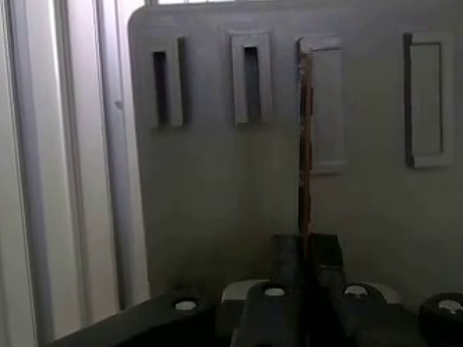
Q: width of the grey slot block located at column 428, row 50? Give it in meters.
A: 0.020
Q: Length of the grey slot block located at column 428, row 50? Give it in meters.
A: 0.057
